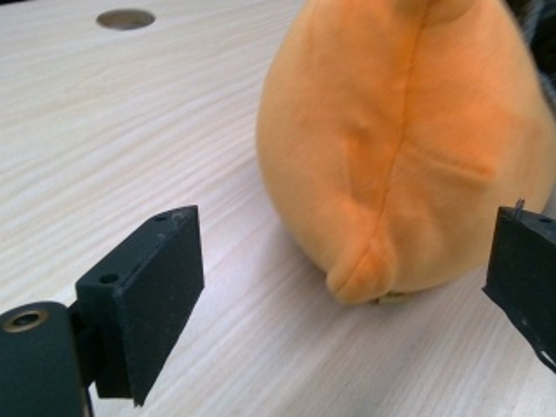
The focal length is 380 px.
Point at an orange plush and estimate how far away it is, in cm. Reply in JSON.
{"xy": [410, 134], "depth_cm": 11.6}
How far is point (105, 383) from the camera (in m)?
0.065
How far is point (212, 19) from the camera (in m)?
0.363
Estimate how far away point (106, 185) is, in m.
0.199
